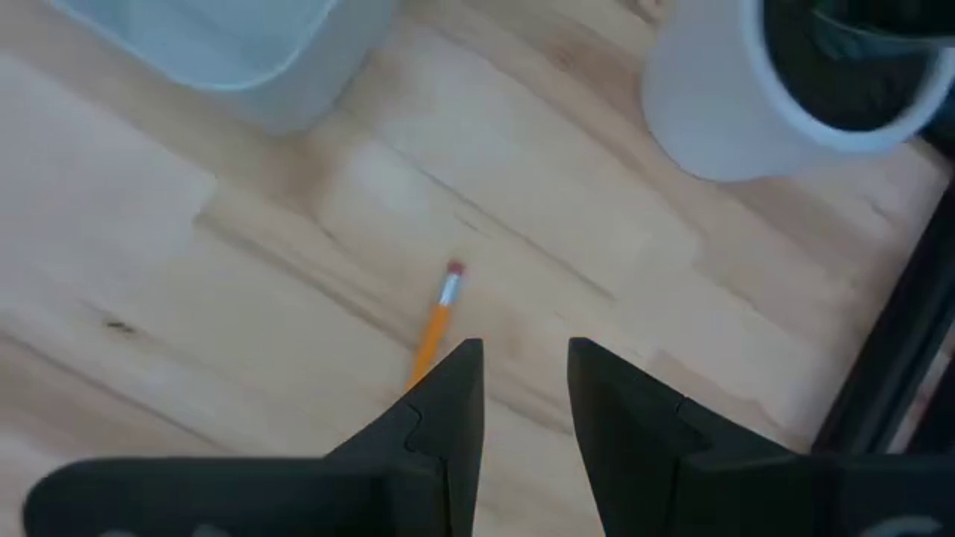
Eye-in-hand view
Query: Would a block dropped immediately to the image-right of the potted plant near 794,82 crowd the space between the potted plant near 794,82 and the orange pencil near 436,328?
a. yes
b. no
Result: b. no
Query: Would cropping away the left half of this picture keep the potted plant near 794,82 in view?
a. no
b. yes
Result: b. yes
